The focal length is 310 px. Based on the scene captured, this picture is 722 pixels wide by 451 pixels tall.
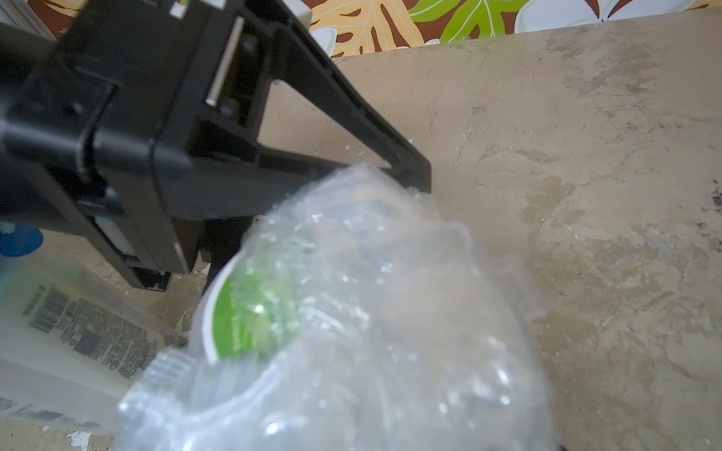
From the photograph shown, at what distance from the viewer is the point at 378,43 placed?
0.53 m

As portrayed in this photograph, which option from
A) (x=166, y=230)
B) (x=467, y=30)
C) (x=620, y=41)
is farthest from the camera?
(x=467, y=30)

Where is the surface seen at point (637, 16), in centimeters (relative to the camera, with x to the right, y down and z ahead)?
(38.3, -26.8, 42.6)

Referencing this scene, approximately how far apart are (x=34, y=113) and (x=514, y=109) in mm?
372

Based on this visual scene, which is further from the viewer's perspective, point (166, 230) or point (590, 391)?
point (590, 391)

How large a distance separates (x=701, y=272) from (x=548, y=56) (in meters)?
0.30

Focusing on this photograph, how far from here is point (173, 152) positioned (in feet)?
0.21

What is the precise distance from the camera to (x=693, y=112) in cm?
27.8

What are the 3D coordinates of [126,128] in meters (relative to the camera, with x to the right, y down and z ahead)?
(-0.046, -0.017, 0.063)

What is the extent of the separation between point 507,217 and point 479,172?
0.06 meters

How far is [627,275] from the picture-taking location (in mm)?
198

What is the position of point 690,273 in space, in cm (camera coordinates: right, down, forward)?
(21.4, 2.9, 19.0)

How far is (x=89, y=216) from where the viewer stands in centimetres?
8.3

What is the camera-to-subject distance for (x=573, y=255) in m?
0.22

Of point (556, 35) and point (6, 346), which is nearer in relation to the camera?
point (6, 346)

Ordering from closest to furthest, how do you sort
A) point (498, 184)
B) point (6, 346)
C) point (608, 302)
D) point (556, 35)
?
point (6, 346), point (608, 302), point (498, 184), point (556, 35)

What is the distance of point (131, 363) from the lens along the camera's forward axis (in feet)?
0.62

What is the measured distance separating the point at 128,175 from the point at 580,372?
222 millimetres

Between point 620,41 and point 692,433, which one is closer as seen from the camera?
point 692,433

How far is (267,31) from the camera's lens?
89mm

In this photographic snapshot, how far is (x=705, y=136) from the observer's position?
0.845 feet

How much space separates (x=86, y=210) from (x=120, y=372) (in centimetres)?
15.6
